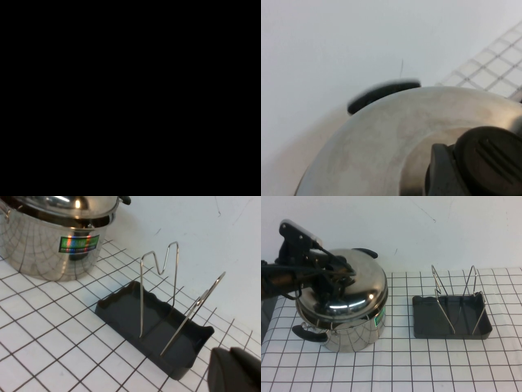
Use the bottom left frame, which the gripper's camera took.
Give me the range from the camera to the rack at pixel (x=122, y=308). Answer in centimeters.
50.9 centimeters
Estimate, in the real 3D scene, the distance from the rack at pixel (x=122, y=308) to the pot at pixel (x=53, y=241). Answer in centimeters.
18.5 centimeters
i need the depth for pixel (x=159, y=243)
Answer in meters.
0.649 meters
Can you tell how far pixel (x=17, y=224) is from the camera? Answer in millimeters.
412 millimeters
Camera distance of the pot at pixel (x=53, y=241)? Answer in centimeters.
42.8 centimeters
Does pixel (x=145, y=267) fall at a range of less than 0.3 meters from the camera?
no
